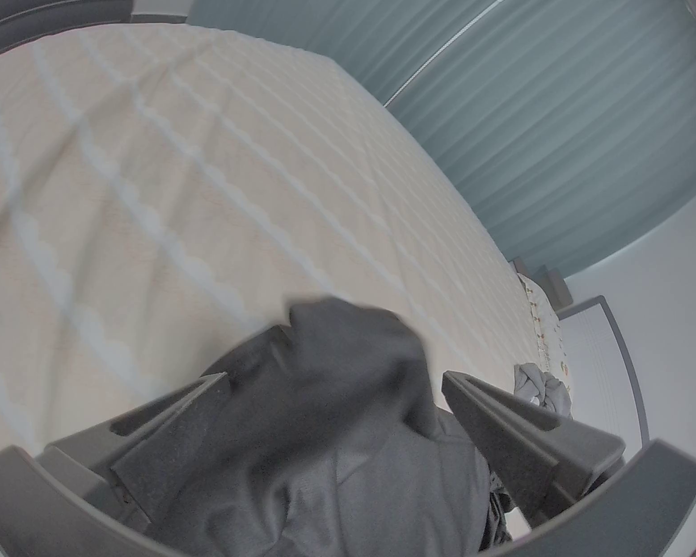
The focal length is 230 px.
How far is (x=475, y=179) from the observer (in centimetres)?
117.0

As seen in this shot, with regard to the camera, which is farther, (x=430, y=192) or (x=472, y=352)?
(x=430, y=192)

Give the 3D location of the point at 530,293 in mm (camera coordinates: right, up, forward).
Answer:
(1004, -92, 1090)

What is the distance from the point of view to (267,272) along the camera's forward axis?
0.18m

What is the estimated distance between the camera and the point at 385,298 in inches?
10.35

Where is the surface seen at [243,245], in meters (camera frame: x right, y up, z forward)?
(-0.083, 0.026, 0.172)

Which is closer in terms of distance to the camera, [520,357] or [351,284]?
[351,284]

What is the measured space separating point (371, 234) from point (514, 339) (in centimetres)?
60.7

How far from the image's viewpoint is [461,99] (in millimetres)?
920

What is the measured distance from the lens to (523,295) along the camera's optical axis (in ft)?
3.39

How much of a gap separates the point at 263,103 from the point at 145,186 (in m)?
0.24

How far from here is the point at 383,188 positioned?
0.40 m

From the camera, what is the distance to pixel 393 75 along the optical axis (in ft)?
3.06

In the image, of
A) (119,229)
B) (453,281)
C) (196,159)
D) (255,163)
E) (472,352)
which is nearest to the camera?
(119,229)

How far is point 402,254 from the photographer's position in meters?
0.33

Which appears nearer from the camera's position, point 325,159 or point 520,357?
point 325,159

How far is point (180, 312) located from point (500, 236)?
167.0cm

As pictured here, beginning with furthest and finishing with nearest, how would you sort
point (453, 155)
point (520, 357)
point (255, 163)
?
point (453, 155)
point (520, 357)
point (255, 163)

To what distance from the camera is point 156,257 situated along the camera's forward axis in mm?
124

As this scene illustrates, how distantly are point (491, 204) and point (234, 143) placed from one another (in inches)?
57.19

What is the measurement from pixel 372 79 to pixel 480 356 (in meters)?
1.32

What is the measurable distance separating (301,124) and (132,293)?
33.2 centimetres

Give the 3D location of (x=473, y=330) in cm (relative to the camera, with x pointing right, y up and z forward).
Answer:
(23.5, -9.8, 40.5)
